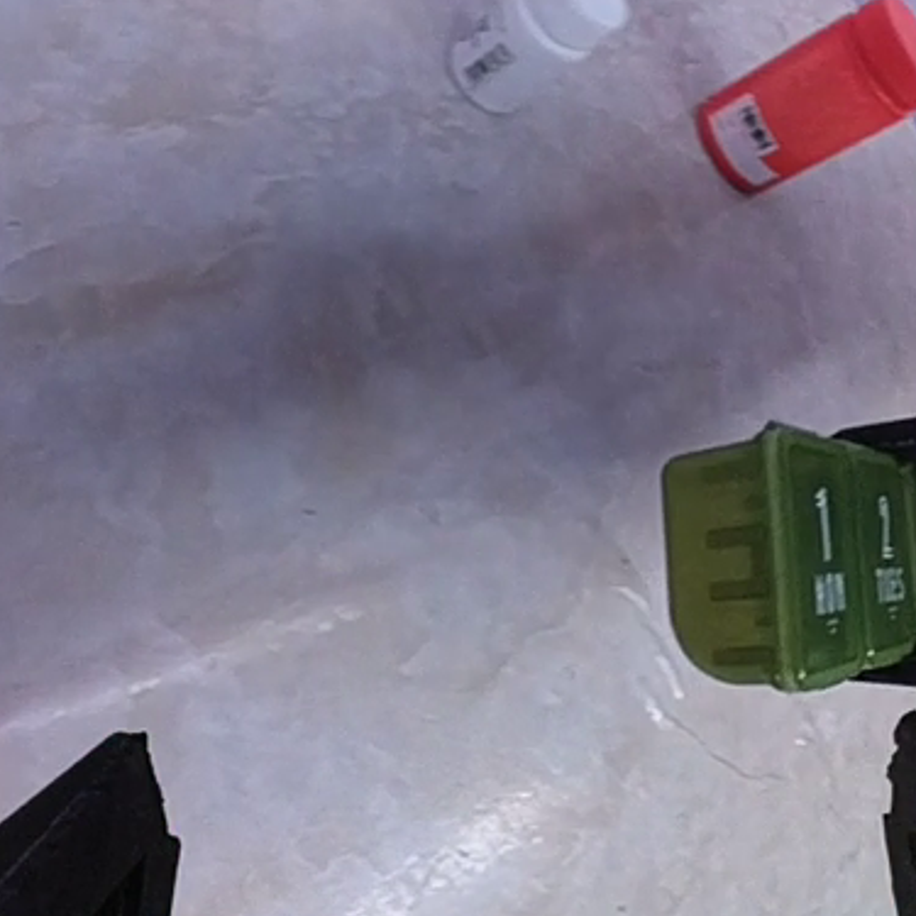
Which way should the wrist shift in the image, left or right, to go from hovering above the small white bottle at (553, 20) to hovering above the red-orange bottle at (868, 69)?
A: right
B: left
A: right
From the camera's viewpoint, should the small white bottle at (553, 20) be moved right or left to close the sideways gap to the red-orange bottle at (868, 69)?
A: right
B: left
A: right
